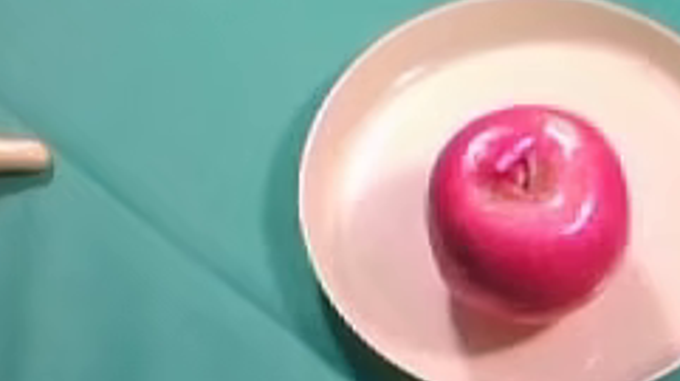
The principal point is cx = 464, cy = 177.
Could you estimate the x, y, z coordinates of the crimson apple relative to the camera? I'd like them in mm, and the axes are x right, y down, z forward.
(24, 10, 480)
